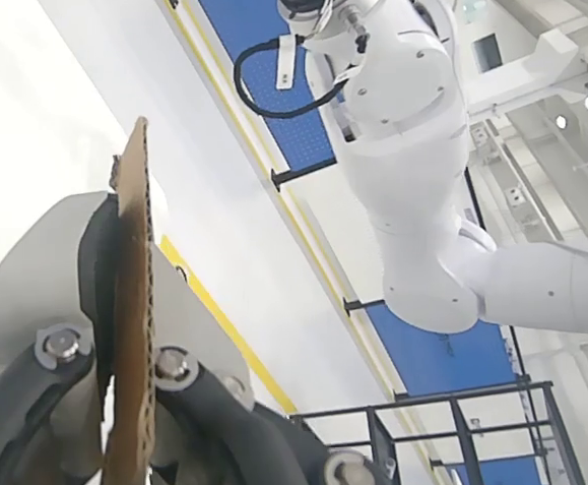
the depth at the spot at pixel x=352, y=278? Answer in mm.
roughly 4478 millimetres

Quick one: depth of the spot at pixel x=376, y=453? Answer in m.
roughly 2.325 metres

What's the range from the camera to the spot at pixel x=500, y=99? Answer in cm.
roughly 548.4 centimetres

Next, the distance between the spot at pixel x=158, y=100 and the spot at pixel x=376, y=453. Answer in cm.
roughly 186.4 centimetres

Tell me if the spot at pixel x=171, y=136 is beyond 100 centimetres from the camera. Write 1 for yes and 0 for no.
1

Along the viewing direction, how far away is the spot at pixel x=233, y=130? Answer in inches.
roughly 125.0 inches

